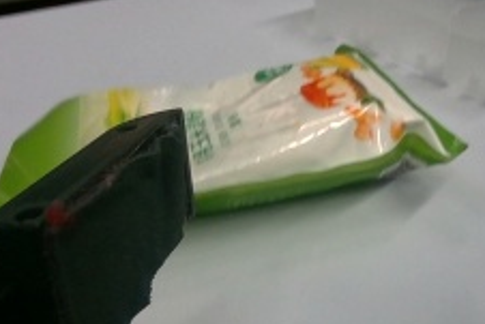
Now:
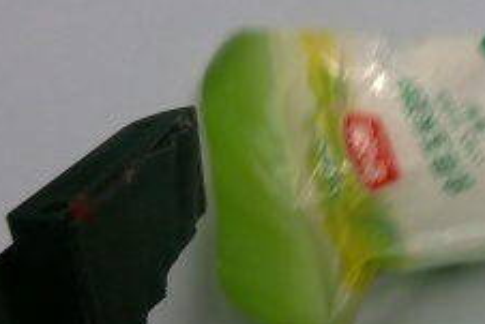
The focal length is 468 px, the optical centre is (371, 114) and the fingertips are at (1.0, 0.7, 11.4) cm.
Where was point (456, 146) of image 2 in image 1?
[213, 140]
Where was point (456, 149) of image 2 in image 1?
[213, 141]
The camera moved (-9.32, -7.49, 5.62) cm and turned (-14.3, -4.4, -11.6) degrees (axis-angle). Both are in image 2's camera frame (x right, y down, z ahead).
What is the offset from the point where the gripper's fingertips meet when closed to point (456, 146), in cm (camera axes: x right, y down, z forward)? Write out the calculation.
Same point in image 1: (213, 140)
Lens distortion: small
With the camera's turn undone = (213, 140) rotated by (14.3, 4.4, 11.6) degrees = (258, -6)
Shift in x = 258 - 456 = -198 px
Pixels from centre = 258 - 371 = -113 px
Depth = (focal length * move right - pixels from centre * move ahead) / shift = (468 * (-9.32) - (-113) * 5.62) / (-198) = (-4361.76 - (-635.06)) / (-198) = -3726.7 / (-198) = 18.8 cm
Right of the camera = (x - centre x) * depth / focal length = (456 - 371) * 18.8 / 468 = 3.4 cm
Down from the camera = (y - centre y) * depth / focal length = (146 - 114) * 18.8 / 468 = 1.3 cm
Offset = (right, down, depth) - fingertips = (3.4, 1.3, 18.8) - (1.0, 0.7, 11.4) = (2.4, 0.6, 7.4) cm
Would closing now pinch that exact spot? no
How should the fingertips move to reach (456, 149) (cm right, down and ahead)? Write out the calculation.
Same point in image 1: (213, 141)
Lens distortion: small
With the camera's turn undone = (213, 141) rotated by (14.3, 4.4, 11.6) degrees = (258, -5)
Shift in x = 258 - 456 = -198 px
Pixels from centre = 258 - 371 = -113 px
Depth = (focal length * move right - pixels from centre * move ahead) / shift = (468 * (-9.32) - (-113) * 5.62) / (-198) = (-4361.76 - (-635.06)) / (-198) = -3726.7 / (-198) = 18.8 cm
Right of the camera = (x - centre x) * depth / focal length = (456 - 371) * 18.8 / 468 = 3.4 cm
Down from the camera = (y - centre y) * depth / focal length = (149 - 114) * 18.8 / 468 = 1.4 cm
Offset = (right, down, depth) - fingertips = (3.4, 1.4, 18.8) - (1.0, 0.7, 11.4) = (2.4, 0.7, 7.4) cm
Would closing now pinch that exact spot? no
